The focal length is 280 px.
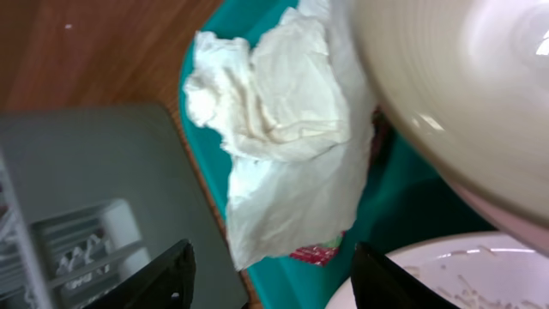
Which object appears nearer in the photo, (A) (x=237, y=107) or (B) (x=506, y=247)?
(B) (x=506, y=247)

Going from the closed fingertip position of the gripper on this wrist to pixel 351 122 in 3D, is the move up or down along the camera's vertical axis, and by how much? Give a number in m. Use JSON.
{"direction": "up", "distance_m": 0.046}

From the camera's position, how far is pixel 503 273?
0.10m

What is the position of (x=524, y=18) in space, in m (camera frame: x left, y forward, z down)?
(-0.084, 0.092, -0.045)

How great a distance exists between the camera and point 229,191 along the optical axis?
172 millimetres

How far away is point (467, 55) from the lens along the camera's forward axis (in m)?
0.10

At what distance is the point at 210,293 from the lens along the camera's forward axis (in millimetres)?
177

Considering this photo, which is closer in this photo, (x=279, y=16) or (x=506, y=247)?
(x=506, y=247)

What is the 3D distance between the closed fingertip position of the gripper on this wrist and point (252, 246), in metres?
0.04

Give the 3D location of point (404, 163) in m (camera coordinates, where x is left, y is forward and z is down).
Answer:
(-0.061, 0.127, 0.005)

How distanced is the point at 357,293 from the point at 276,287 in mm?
95

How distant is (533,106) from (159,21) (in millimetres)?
227

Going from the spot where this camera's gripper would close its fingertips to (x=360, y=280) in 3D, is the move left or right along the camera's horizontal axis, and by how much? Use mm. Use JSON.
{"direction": "right", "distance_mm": 28}

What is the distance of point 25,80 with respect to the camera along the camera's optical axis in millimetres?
381

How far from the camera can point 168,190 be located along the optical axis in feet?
0.62

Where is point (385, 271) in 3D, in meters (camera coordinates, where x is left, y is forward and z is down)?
(-0.029, 0.070, 0.030)

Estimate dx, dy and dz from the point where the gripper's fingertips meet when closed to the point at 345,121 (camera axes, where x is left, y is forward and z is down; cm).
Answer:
(-2.7, 0.9, -4.7)

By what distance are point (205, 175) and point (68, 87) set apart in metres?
0.24

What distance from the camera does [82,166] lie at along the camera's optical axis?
159 mm

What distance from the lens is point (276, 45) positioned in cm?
12.5

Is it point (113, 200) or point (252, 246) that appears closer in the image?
point (252, 246)

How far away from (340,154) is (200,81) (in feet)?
0.31

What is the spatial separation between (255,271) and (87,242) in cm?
9.5

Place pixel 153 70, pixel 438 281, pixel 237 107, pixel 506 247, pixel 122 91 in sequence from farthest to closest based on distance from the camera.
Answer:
pixel 122 91
pixel 153 70
pixel 237 107
pixel 438 281
pixel 506 247

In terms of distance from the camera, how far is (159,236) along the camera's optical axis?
0.561ft

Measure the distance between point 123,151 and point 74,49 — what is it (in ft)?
0.63

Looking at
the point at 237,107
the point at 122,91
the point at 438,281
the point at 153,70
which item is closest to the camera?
the point at 438,281
